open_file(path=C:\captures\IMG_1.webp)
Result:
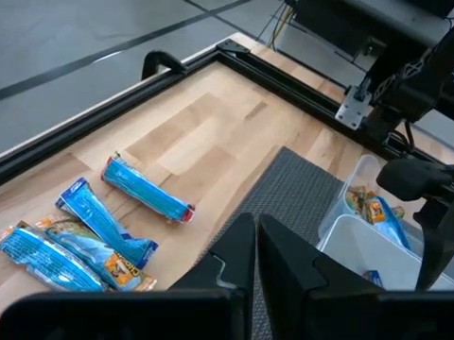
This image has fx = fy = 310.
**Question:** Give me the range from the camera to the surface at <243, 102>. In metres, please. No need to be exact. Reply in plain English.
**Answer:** About 0.59 meters.

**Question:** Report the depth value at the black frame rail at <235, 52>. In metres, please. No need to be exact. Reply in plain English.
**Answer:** It's about 0.68 meters away.

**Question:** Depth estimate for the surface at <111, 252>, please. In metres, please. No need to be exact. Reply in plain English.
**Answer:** The surface at <111, 252> sits about 0.30 meters away.

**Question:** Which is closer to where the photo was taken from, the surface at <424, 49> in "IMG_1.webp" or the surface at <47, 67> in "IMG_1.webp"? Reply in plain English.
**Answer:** The surface at <424, 49> in "IMG_1.webp" sits closer.

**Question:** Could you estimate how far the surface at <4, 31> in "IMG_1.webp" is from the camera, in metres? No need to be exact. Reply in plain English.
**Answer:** It's 1.87 meters away.

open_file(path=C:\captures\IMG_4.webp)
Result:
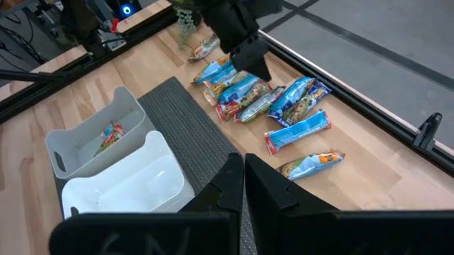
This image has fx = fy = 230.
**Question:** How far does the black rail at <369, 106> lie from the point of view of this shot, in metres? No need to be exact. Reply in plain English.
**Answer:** It's roughly 0.44 meters from the lens.

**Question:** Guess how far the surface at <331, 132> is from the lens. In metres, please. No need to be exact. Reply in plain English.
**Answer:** Close to 0.43 meters.

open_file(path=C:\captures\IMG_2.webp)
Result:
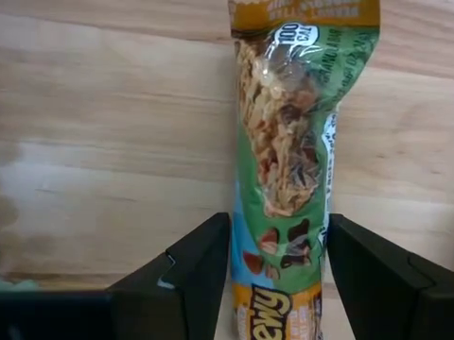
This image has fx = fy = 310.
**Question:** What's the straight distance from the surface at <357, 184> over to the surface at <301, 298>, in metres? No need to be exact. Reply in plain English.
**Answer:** 0.04 meters

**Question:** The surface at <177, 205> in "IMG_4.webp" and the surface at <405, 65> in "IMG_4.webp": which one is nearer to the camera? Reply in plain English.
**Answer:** The surface at <177, 205> in "IMG_4.webp" is closer.

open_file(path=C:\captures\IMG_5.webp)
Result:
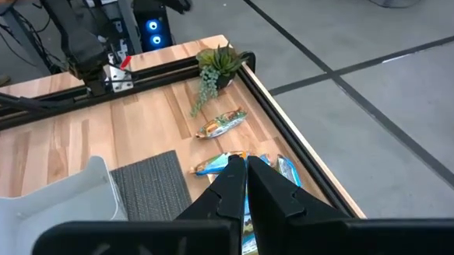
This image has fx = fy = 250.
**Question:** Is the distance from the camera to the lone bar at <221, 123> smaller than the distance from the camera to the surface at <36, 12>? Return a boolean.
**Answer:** True

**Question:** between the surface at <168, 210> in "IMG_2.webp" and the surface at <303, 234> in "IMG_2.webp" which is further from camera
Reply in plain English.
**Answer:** It's the surface at <168, 210> in "IMG_2.webp".

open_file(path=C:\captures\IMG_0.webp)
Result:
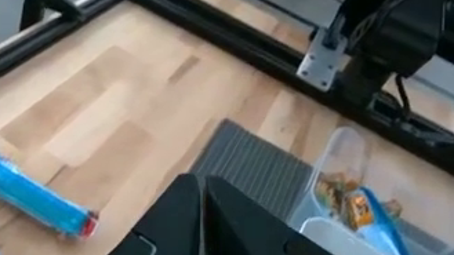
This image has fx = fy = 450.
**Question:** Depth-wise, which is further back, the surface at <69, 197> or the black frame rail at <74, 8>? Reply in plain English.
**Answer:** That's the black frame rail at <74, 8>.

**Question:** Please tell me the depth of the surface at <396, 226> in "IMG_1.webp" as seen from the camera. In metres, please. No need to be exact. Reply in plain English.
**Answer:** Somewhere near 0.42 meters.

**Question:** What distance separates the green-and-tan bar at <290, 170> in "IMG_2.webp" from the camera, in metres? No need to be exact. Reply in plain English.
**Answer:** That's 0.08 meters.

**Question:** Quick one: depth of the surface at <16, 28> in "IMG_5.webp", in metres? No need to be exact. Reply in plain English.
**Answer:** Around 1.34 meters.

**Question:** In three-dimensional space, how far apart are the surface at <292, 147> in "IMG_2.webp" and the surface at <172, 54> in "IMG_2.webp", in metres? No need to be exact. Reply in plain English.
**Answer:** It comes to 0.05 meters.

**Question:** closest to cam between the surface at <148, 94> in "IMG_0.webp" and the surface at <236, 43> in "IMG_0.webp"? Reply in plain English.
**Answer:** Closer: the surface at <148, 94> in "IMG_0.webp"

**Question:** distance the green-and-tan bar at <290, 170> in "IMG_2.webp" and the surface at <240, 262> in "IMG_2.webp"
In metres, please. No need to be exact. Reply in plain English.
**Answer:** Somewhere around 0.03 meters.

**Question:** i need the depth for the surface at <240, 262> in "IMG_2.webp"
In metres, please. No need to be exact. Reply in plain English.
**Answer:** 0.09 meters.

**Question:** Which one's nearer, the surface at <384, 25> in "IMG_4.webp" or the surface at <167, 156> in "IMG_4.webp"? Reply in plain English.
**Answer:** The surface at <167, 156> in "IMG_4.webp" is closest.

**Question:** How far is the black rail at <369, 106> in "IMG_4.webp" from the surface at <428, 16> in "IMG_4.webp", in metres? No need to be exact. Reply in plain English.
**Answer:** Close to 1.87 meters.

